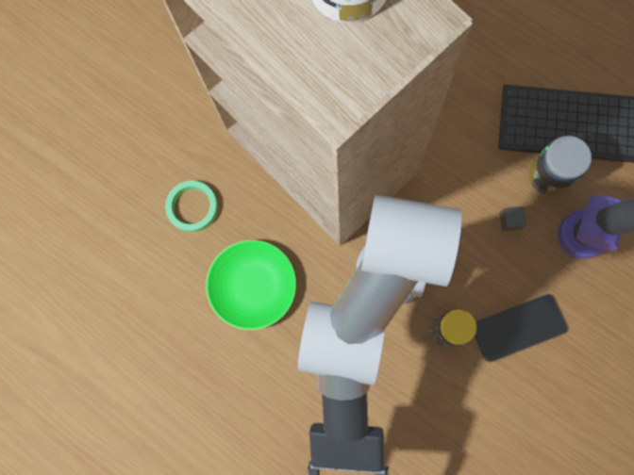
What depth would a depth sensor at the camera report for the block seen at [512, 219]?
~1.29 m
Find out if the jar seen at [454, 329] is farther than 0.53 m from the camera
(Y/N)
Y
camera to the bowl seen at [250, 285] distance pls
~1.32 m
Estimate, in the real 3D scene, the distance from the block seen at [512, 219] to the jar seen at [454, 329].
~0.26 m
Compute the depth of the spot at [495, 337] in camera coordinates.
~1.28 m
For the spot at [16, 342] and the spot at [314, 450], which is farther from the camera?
the spot at [16, 342]
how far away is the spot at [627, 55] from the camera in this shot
~1.38 m
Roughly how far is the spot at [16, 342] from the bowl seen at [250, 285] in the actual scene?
~0.46 m
